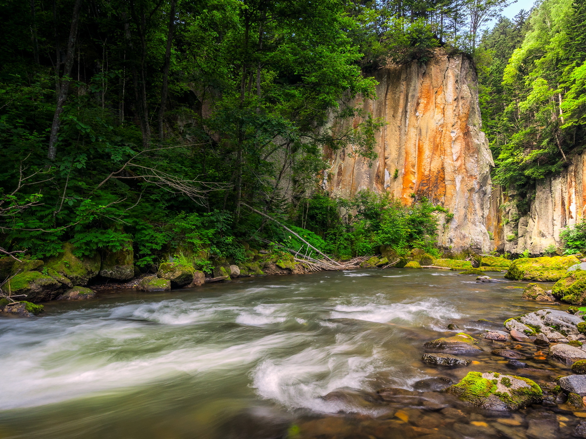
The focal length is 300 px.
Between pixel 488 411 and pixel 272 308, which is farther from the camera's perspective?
pixel 272 308

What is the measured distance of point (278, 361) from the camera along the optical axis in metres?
4.10

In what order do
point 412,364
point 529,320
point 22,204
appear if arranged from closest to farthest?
point 412,364, point 529,320, point 22,204

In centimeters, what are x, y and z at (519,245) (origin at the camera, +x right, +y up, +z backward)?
(2140, -248, -2898)

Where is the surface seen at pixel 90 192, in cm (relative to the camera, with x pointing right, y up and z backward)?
(-544, 72, -810)

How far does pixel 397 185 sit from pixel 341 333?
2135 cm

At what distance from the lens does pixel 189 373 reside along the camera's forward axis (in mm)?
3789

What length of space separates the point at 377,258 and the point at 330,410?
1646cm

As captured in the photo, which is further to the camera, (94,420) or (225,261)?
(225,261)

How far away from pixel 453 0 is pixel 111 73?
1043 inches

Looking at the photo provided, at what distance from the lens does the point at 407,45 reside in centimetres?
2443

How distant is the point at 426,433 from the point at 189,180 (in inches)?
304

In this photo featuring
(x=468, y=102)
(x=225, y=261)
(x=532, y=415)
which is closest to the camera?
(x=532, y=415)

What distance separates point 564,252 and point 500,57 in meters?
25.5

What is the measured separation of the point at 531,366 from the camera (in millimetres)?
3497

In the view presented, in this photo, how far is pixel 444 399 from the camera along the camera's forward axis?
2822mm

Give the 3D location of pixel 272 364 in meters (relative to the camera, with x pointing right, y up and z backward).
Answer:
(-0.28, -1.90, -3.99)

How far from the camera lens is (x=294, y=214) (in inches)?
821

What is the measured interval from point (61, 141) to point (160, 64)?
7974mm

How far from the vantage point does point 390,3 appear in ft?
82.1

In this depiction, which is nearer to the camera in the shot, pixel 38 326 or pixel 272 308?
pixel 38 326

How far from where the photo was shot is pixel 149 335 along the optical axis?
5072 mm

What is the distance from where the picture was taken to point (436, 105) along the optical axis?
24543mm
